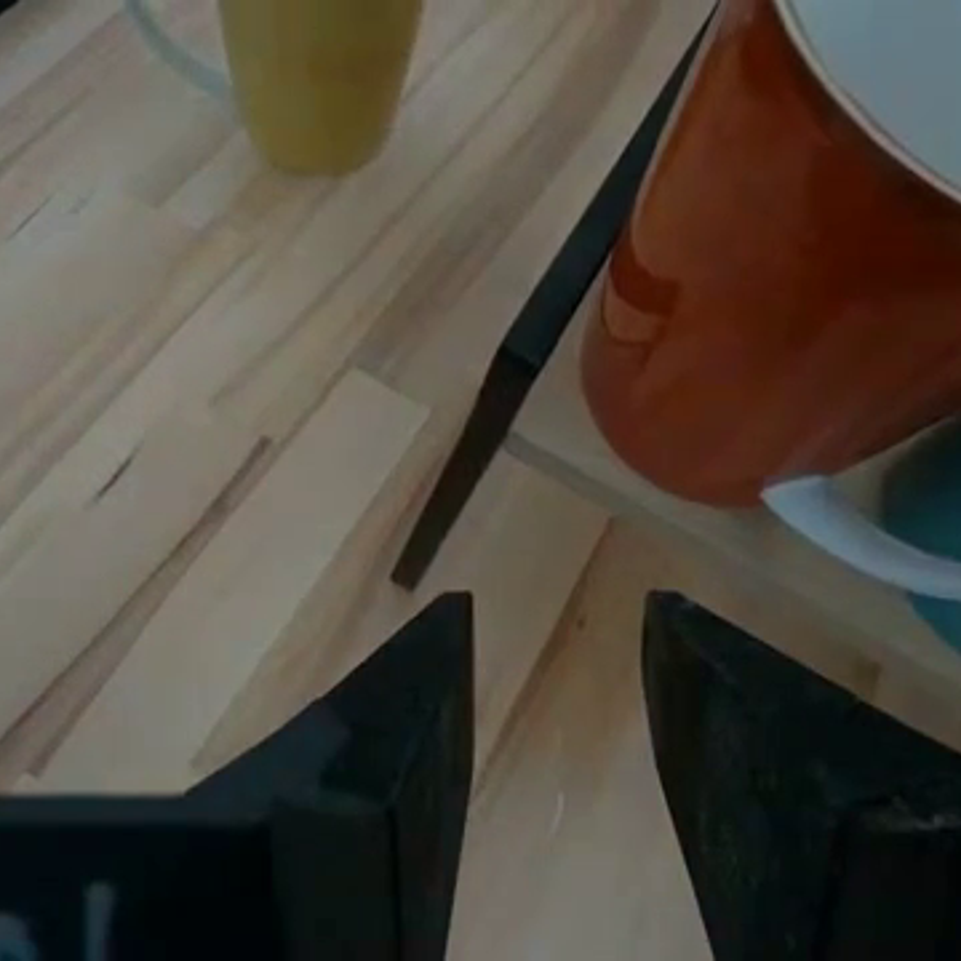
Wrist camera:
> what sideways move puts the gripper in line with the orange mug located at (914, 241) in millimeters? Number only. Use signs: + is right.
50
> Please estimate how far the orange mug located at (914, 241) lies ahead of the gripper tips along its pointing axis. Measure in millimeters. Number only.
32
> Determine the vertical component, in the gripper camera image, of the orange mug located at (914, 241)'s offset from the gripper's pointing line. Measure in millimeters. Number only. Use signs: + is down.
-47
